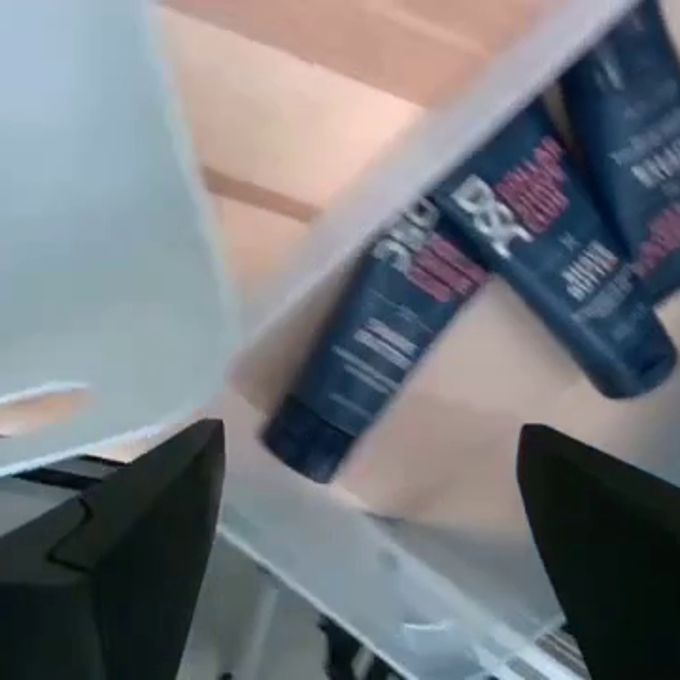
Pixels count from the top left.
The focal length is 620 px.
(1) need width of the navy tube @ x=416, y=276
Solution: 29 millimetres
(2) How long is the navy tube @ x=416, y=276 at its longest point?
Solution: 88 millimetres
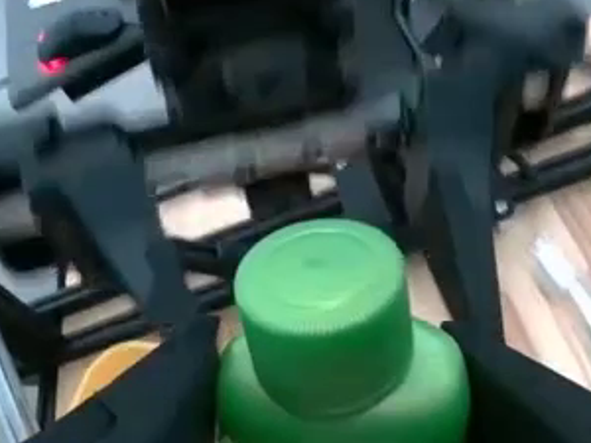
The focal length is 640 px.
(3) need width of the cap
Solution: 20 millimetres
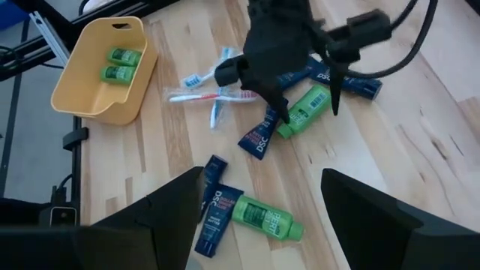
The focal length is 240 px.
(4) need width of the green bottle @ x=264, y=217
Solution: 34 millimetres
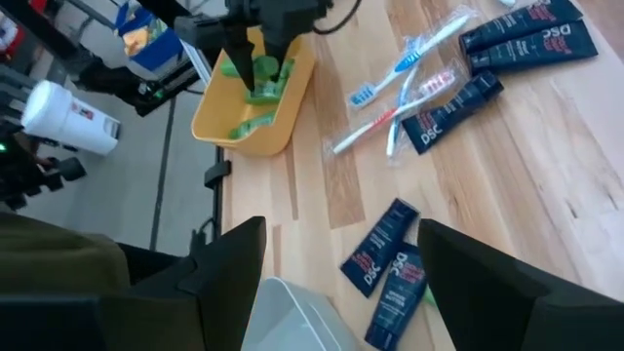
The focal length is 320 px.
(5) need width of the navy shave-butter tube @ x=367, y=262
Solution: 34 millimetres
